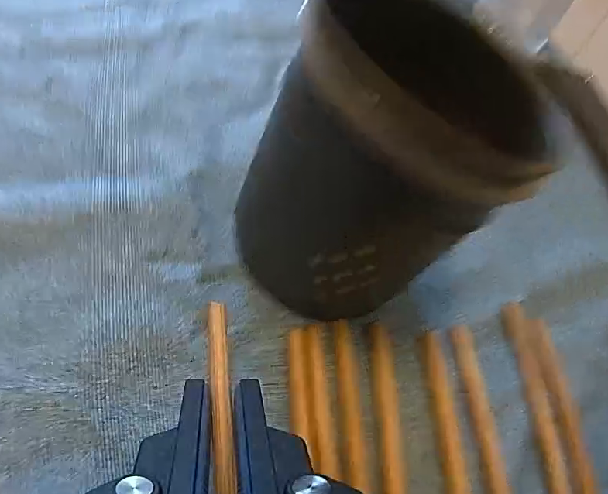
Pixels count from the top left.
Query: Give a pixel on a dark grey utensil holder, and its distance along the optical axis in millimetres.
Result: (383, 190), 117 millimetres
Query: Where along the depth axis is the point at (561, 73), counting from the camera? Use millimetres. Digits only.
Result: 378
